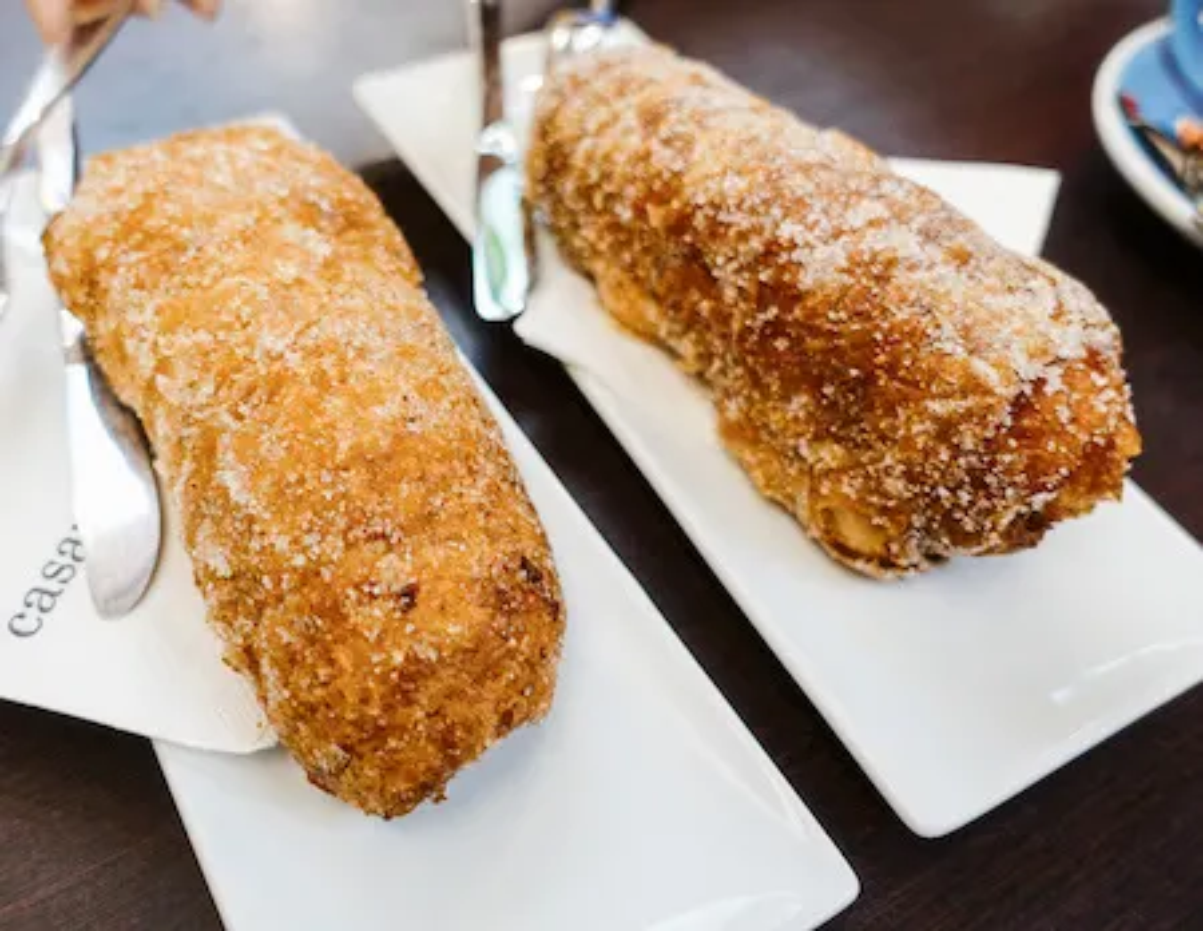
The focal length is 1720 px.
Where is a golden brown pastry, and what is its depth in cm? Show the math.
Pixel: (319, 456)
Edges: (164, 145), (469, 761)
Apparent span = √((469 - 164)² + (761 - 145)²) = 687 px
Actual span ≈ 13.1 cm
Depth = focal length × actual span / apparent span = 1720 × 13.1 / 687 = 32.8 cm
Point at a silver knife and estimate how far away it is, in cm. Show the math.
Pixel: (100, 429)
Edges: (52, 113), (126, 611)
Apparent span = √((126 - 52)² + (611 - 113)²) = 503 px
Actual span ≈ 10.5 cm
Depth = focal length × actual span / apparent span = 1720 × 10.5 / 503 = 35.9 cm
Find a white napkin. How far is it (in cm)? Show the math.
Pixel: (640, 362)
Edges: (544, 351), (1057, 180)
Apparent span = √((1057 - 544)² + (351 - 180)²) = 541 px
Actual span ≈ 12.9 cm
Depth = focal length × actual span / apparent span = 1720 × 12.9 / 541 = 41.0 cm
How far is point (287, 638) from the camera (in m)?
0.31
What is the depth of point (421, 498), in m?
0.32
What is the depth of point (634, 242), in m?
0.39
